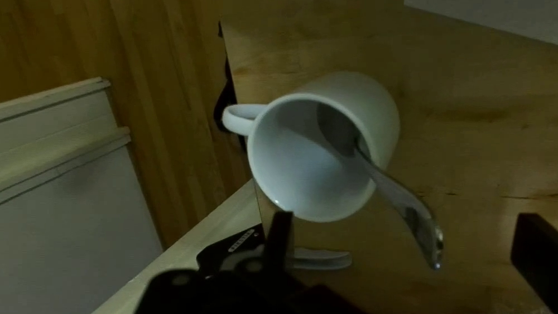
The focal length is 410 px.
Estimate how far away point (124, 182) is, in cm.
164.4
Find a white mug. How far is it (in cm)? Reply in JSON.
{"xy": [314, 186], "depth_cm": 27.5}
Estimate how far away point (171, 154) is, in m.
1.607
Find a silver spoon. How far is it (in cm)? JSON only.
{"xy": [337, 127], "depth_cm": 31.2}
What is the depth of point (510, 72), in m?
0.271
